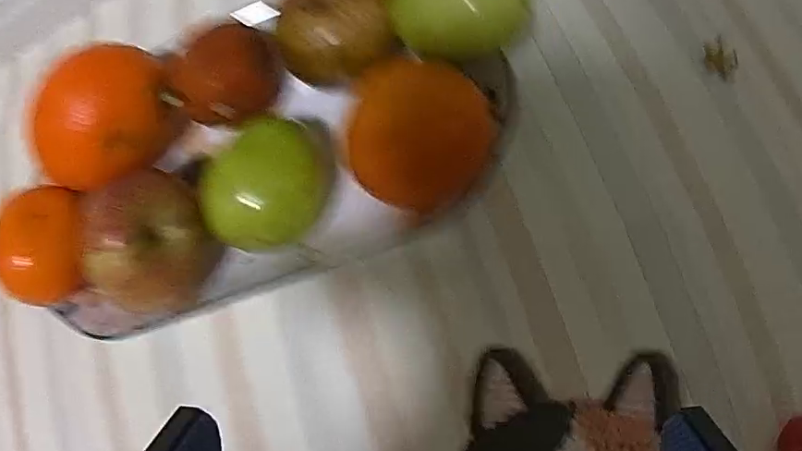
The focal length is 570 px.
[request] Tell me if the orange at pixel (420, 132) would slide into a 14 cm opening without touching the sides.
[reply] yes
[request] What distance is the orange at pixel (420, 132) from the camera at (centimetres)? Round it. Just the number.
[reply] 22
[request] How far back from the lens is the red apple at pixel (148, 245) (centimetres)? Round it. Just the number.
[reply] 21
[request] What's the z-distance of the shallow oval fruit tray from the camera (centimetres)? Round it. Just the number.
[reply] 26
